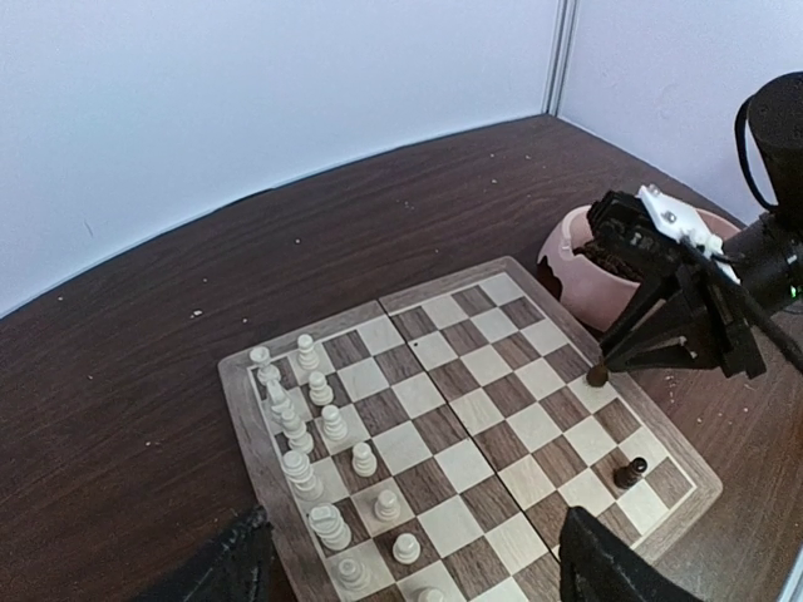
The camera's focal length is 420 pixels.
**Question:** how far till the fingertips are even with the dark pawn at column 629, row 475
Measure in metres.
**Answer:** 0.111 m.

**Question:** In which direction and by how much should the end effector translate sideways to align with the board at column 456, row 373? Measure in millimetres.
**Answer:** 29 mm to the right.

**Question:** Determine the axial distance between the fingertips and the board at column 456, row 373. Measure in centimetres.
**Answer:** 20.0 cm.

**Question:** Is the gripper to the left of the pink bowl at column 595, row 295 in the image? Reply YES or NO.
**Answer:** YES.

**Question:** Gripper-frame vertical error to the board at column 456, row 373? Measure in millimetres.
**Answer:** 81 mm down.

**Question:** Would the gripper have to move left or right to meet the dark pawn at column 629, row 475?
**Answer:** Right.

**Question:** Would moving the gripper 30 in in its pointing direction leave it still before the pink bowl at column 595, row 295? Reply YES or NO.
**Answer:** NO.

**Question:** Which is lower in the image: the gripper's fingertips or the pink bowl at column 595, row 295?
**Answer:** The gripper's fingertips.

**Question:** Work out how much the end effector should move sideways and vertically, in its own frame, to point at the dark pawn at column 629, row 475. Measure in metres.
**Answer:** 0.139 m to the right and 0.107 m down.

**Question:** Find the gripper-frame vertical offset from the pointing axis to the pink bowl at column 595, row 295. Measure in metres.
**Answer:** 0.047 m down.

